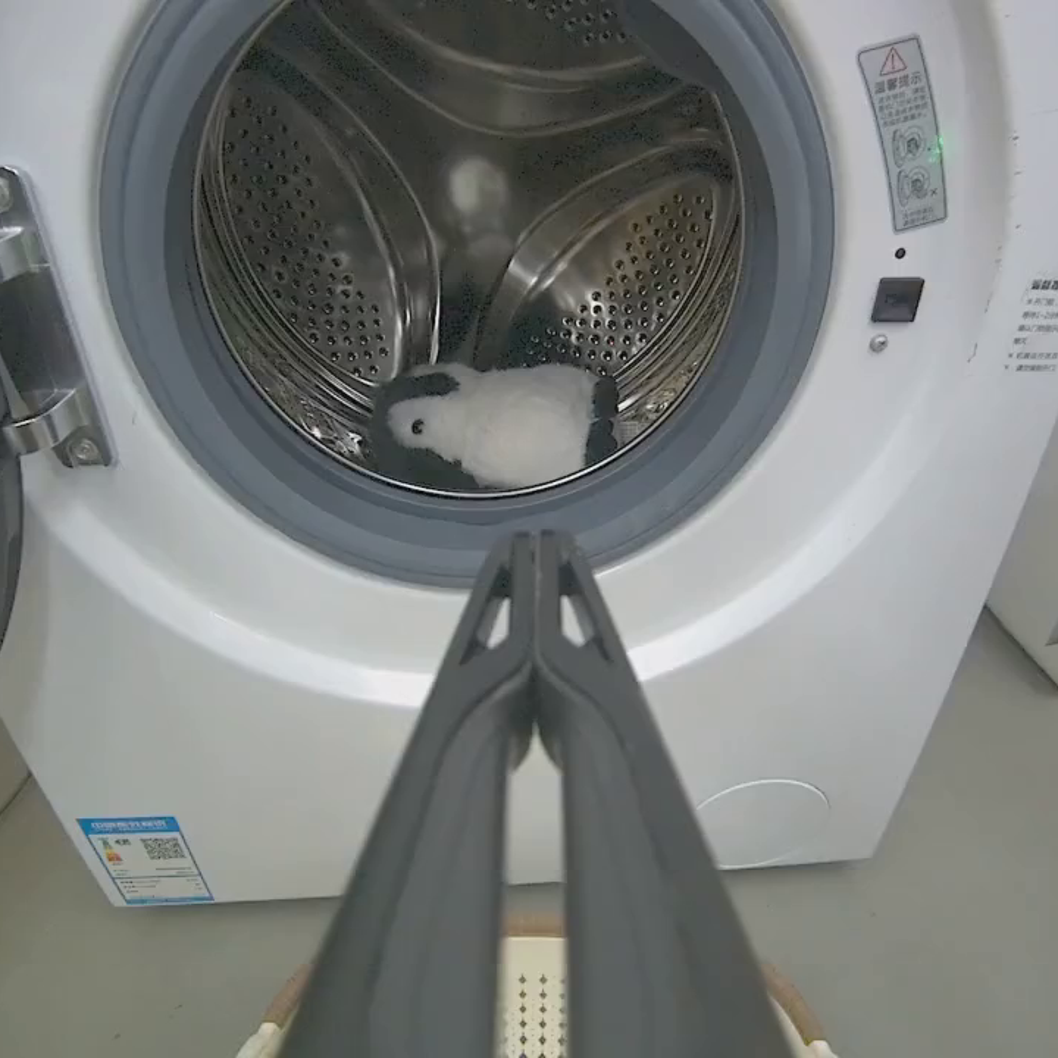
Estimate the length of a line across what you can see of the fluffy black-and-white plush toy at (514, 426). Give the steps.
Real size ≈ 20.7 cm
Edge pixels: (371, 425), (613, 428)
Size in the image = √((613 - 371)² + (428 - 425)²) = 242 px
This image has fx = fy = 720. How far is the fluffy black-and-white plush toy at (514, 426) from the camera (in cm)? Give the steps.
Distance from the camera = focal length · real size / size in the image = 720 · 20.7 / 242 = 61.6 cm
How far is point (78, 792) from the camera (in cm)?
47.2
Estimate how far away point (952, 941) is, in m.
0.549
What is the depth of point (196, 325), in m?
0.366
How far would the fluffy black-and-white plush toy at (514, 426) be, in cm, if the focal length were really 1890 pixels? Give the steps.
Distance from the camera = focal length · real size / size in the image = 1890 · 20.7 / 242 = 161.7 cm
